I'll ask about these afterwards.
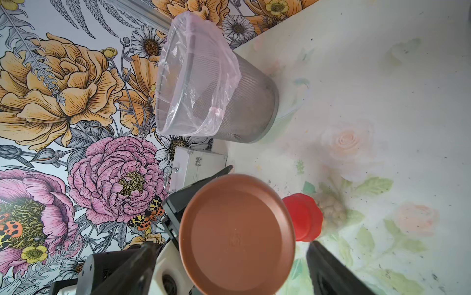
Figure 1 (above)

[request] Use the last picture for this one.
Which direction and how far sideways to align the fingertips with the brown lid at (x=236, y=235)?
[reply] 3 millimetres right.
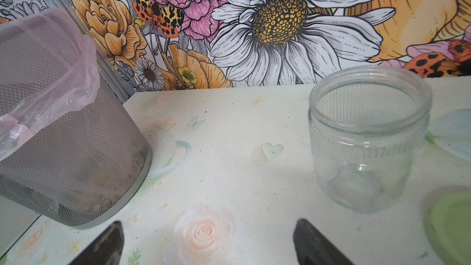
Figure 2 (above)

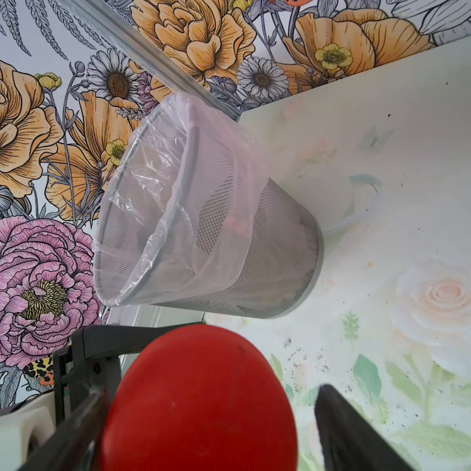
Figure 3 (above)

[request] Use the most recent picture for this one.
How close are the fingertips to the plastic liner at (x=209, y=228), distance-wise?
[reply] About 180 millimetres.
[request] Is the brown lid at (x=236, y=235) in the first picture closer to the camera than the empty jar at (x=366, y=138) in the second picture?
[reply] Yes.
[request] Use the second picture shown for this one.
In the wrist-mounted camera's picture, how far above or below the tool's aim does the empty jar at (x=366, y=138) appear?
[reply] 15 millimetres up.
